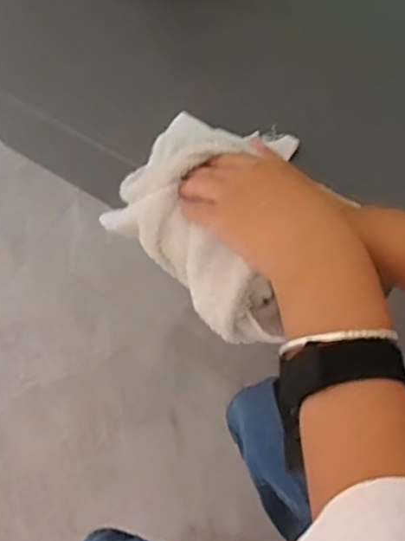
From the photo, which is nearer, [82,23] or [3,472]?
[82,23]

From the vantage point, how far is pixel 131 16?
1.961ft

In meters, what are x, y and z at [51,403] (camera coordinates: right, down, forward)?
(-0.273, 0.240, 1.160)

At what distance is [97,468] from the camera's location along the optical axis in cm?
111.5

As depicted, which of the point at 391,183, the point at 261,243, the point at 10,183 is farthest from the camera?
the point at 10,183

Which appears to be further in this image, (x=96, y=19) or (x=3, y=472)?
(x=3, y=472)

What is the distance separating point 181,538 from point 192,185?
2.630 feet

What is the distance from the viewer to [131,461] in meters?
1.11

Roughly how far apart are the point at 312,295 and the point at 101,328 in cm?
88.7

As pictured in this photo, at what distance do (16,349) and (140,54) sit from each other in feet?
2.49

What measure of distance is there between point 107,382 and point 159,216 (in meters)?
0.74

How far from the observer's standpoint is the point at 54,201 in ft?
4.21

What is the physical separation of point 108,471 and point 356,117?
0.78 m

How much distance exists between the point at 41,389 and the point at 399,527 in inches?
39.10

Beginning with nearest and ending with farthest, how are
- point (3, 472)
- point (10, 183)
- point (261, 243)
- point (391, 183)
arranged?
point (261, 243), point (391, 183), point (3, 472), point (10, 183)

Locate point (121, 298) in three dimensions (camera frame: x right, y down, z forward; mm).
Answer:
(-151, 51, 1191)

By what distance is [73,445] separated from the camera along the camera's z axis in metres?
1.13

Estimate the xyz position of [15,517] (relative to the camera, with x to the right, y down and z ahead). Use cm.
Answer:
(-31.8, 41.7, 109.4)

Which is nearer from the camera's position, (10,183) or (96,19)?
(96,19)

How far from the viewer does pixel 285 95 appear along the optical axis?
60.7 centimetres

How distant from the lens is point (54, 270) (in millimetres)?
1241

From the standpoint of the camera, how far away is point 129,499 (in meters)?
1.09

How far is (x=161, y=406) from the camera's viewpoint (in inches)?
44.31
